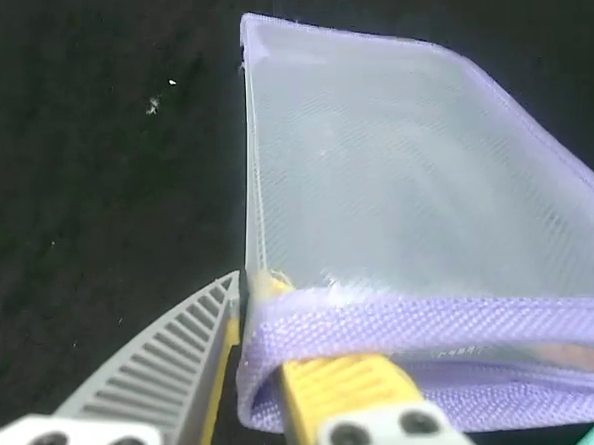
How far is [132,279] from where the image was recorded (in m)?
0.262

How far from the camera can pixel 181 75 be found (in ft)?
0.886

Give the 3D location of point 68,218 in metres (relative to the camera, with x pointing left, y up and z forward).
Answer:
(0.133, 0.002, 0.264)

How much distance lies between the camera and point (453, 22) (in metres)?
0.285

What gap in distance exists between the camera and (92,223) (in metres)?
0.263

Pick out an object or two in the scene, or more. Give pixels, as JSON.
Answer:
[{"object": "pouch", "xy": [383, 198]}]

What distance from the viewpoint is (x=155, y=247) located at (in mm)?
263

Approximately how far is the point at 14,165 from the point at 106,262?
0.258 ft

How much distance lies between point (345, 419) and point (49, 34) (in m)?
0.289

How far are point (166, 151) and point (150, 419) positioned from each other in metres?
0.209

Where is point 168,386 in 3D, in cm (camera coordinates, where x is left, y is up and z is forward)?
(2.5, -3.2, 8.9)

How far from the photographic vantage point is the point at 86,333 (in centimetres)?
25.9

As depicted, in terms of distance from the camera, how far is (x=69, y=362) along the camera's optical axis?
0.259 m

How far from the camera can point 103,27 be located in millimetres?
270

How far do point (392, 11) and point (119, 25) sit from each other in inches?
6.62
